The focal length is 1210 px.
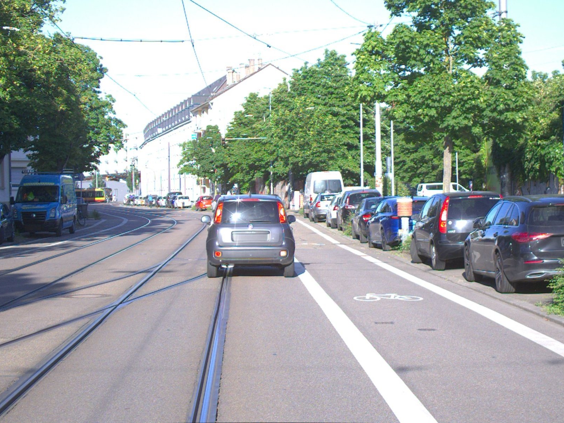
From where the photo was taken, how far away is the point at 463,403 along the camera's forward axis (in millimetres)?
8829

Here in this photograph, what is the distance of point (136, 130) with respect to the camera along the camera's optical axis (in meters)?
78.9

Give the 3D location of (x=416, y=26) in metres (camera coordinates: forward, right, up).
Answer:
(27.60, 3.07, 4.18)

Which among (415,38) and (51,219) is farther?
(51,219)

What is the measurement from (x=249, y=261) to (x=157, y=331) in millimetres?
7500

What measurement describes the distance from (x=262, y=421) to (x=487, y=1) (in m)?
20.8

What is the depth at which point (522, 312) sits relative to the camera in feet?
50.9

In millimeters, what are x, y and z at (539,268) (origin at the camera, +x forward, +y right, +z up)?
(17010, 3612, -790)

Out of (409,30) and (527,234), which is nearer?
(527,234)

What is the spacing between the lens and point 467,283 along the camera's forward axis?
20764 millimetres

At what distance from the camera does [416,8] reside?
29743 mm

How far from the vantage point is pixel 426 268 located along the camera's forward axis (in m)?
25.3

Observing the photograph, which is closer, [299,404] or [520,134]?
[299,404]

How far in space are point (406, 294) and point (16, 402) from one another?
999 centimetres

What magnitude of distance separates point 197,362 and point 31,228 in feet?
126

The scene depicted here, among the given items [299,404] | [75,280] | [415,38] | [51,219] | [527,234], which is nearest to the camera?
[299,404]

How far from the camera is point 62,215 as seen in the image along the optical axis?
4851 cm

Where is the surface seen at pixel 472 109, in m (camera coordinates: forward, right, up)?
(27.54, 4.32, 2.30)

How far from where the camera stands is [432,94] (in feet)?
91.6

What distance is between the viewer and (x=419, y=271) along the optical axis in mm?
24215

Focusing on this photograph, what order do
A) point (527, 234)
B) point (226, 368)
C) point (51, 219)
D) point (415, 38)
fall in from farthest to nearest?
point (51, 219)
point (415, 38)
point (527, 234)
point (226, 368)

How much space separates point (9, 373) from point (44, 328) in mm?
3486

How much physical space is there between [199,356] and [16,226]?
105ft
